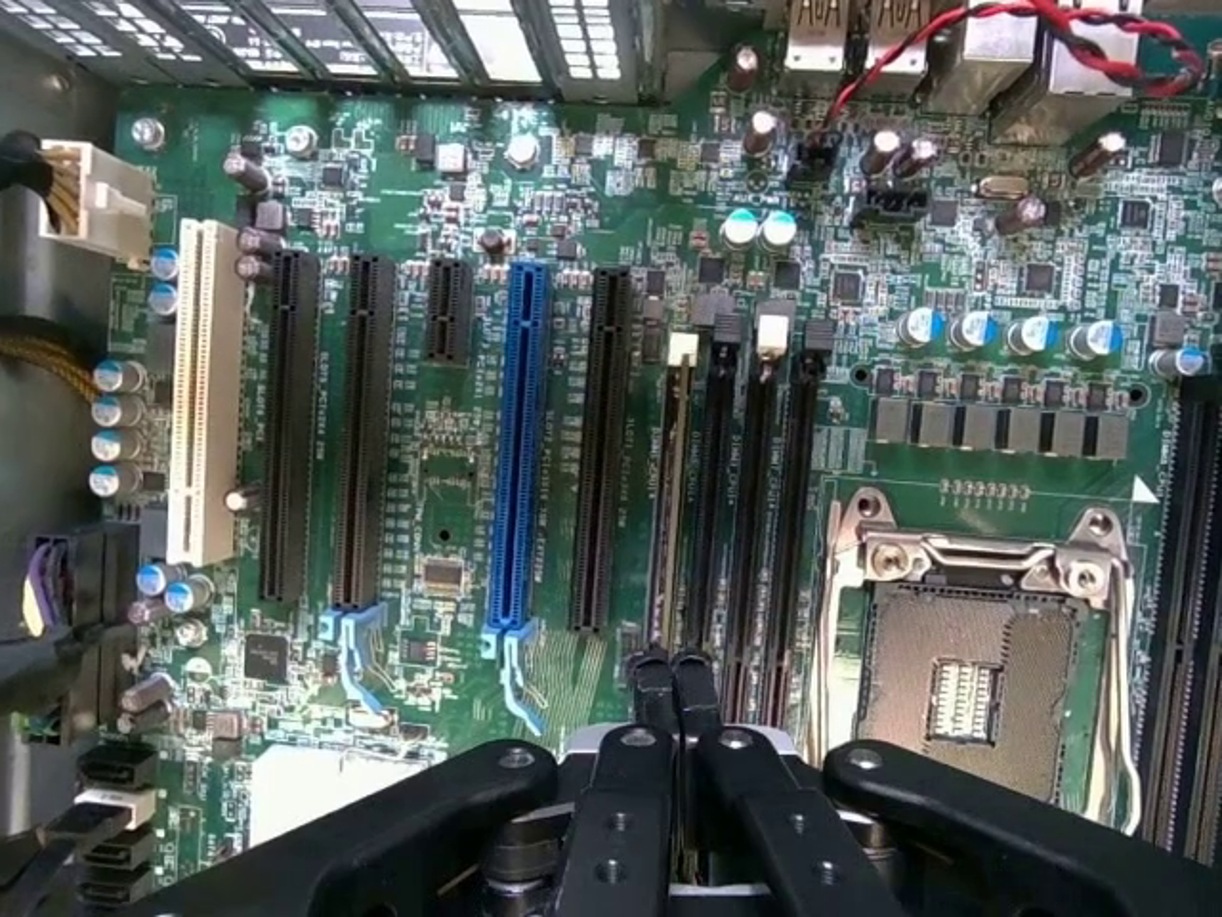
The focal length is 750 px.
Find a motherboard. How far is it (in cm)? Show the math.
Position in the image: (583, 386)
Edges: (98, 480), (1177, 420)
Size in the image = √((1177 − 98)² + (480 − 420)²) = 1081 px
Real size ≈ 27.3 cm
Depth = focal length × real size ÷ size in the image = 750 × 27.3 ÷ 1081 = 18.9 cm
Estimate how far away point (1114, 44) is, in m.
0.15
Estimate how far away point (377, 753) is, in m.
0.20
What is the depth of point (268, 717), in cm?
20.3
